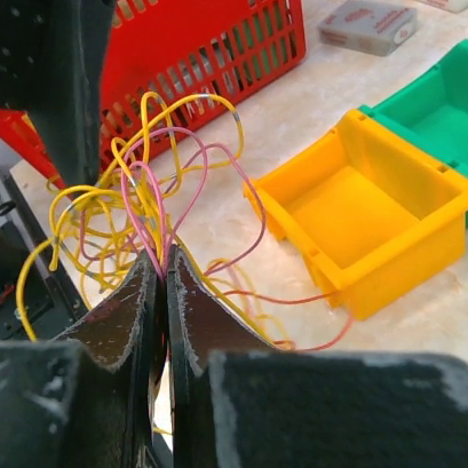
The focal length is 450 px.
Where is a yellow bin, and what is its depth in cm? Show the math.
Position in the image: (371, 209)
Opposite edges: (322, 137), (427, 277)
Apparent size = sqrt((427 - 322)^2 + (277 - 137)^2) = 175 px
Physical size ≈ 16.2 cm
Distance = focal length * physical size / apparent size = 450 * 16.2 / 175 = 41.7 cm
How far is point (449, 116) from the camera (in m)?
0.450
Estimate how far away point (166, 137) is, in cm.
60.2
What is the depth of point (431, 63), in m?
0.517
